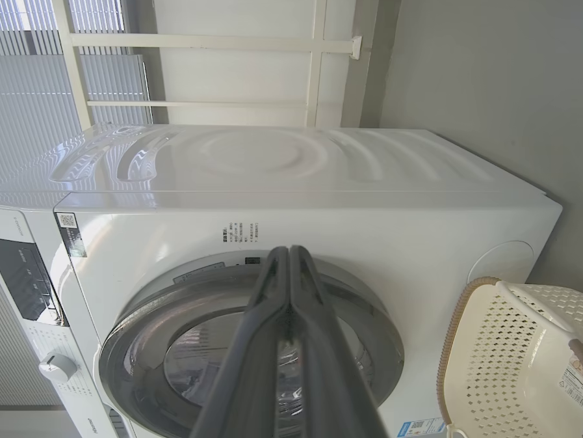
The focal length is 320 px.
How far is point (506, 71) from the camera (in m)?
0.51
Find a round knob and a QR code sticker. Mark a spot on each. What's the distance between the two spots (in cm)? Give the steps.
Round knob: pixel (58, 368), depth ≈ 49.3 cm
QR code sticker: pixel (67, 219), depth ≈ 37.2 cm
Difference across the image ≈ 26.1 cm
Depth difference = 49.3 - 37.2 = 12.1 cm
Total distance = √(difference across the image² + depth difference²) = √(26.1² + 12.1²) = 28.8 cm
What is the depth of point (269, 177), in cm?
44.6
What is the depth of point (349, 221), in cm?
39.0
